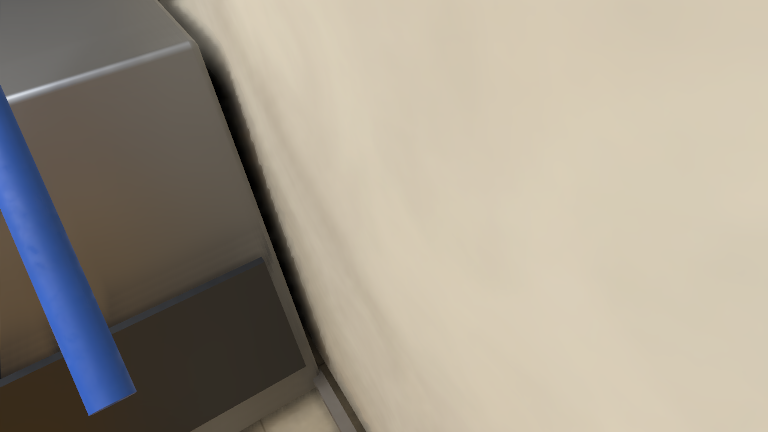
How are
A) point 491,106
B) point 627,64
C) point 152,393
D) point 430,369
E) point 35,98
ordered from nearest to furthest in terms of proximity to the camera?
point 627,64, point 491,106, point 430,369, point 35,98, point 152,393

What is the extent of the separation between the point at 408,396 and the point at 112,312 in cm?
95.4

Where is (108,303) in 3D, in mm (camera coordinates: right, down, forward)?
(-802, 255, 1448)

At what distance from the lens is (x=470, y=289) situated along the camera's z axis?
554mm

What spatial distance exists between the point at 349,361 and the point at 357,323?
440 millimetres

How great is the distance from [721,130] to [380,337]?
0.889 m

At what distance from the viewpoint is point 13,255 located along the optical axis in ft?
4.080

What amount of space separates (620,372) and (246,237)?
1350 millimetres

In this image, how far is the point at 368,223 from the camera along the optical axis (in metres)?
0.785

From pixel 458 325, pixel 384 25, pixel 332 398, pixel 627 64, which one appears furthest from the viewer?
pixel 332 398

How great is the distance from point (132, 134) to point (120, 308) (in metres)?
0.556

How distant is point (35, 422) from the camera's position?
4.825ft

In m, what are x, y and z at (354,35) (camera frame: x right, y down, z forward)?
(-0.032, -0.196, 0.539)

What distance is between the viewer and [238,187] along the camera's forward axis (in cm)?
147.1

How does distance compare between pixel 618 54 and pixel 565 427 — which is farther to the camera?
pixel 565 427

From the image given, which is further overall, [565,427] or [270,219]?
[270,219]

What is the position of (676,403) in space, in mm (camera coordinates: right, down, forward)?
(199, 128, 339)

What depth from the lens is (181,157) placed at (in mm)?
1335

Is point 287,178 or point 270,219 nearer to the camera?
point 287,178

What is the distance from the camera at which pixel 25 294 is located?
4.297 feet

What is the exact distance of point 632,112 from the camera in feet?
0.892

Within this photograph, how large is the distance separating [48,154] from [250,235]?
589mm

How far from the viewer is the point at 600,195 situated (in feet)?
1.047
